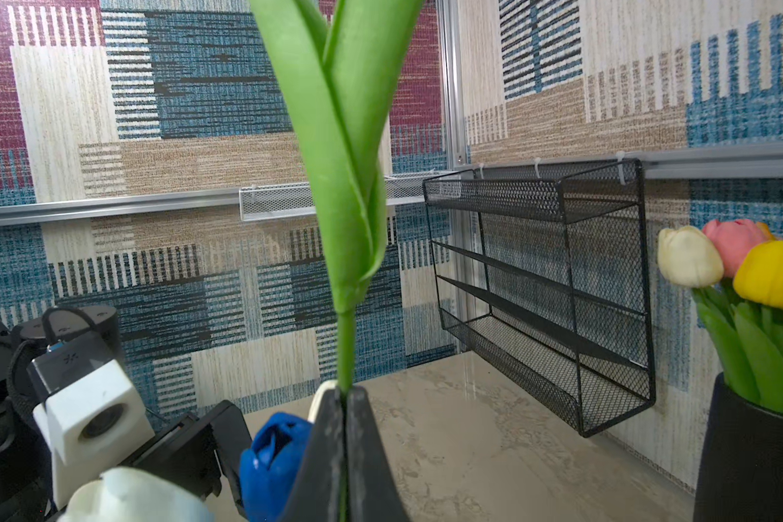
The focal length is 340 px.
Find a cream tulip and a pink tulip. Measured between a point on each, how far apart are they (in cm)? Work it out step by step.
Cream tulip: pixel (689, 260), depth ≈ 26.2 cm
Pink tulip: pixel (733, 236), depth ≈ 25.7 cm
Difference in the image plane ≈ 3.3 cm
Depth difference = 26.2 − 25.7 = 0.5 cm
Distance = √(difference in the image plane² + depth difference²) = √(3.3² + 0.5²) = 3.3 cm
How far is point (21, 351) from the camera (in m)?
0.225
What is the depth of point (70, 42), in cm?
59.2
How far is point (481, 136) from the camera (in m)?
0.732
